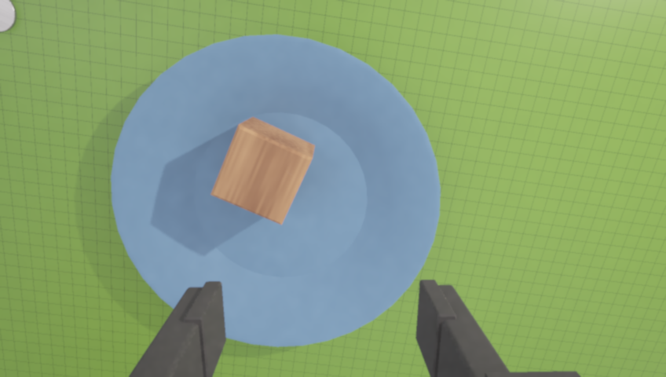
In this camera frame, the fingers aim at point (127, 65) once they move up.
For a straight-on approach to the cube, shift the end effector 31 millimetres to the left and 32 millimetres up.
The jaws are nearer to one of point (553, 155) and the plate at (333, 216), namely the plate.
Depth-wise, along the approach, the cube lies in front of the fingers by 83 millimetres.
